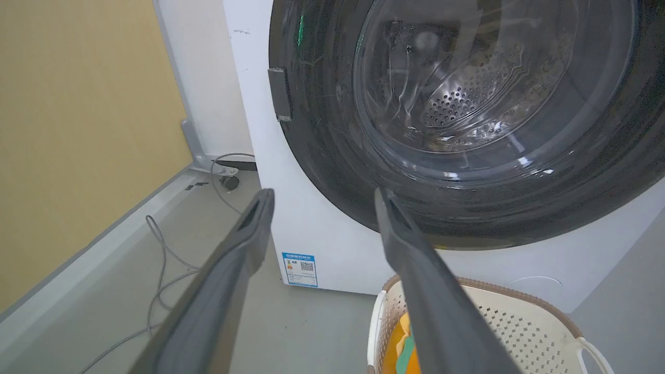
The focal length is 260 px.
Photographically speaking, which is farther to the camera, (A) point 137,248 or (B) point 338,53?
(A) point 137,248

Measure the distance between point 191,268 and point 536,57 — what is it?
0.840m

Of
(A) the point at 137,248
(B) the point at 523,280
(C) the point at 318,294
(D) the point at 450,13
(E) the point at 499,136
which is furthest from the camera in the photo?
(A) the point at 137,248

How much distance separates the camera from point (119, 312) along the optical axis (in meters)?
0.588

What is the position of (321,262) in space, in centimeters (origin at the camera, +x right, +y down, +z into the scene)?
(-1.9, 17.0, 52.0)

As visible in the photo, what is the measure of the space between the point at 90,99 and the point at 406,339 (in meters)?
0.911

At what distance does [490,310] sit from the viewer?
17.37 inches

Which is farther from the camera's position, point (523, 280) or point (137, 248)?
point (137, 248)

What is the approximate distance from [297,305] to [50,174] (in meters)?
0.655

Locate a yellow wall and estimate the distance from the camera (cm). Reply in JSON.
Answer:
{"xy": [77, 129], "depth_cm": 61.2}

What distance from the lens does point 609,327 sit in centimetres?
48.9

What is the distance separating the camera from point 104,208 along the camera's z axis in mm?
705

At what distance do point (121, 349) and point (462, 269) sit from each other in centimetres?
71.4

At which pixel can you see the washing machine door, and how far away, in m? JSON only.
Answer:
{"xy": [468, 129], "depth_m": 0.366}

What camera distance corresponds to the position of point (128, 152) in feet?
2.485

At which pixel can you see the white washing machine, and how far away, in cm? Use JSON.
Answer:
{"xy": [321, 229], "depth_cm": 46.5}

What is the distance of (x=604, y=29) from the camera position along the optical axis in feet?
0.844

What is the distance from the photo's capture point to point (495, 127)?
35.7cm

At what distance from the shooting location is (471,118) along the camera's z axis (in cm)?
35.8

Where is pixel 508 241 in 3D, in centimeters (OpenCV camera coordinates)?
(26.1, 9.1, 36.8)
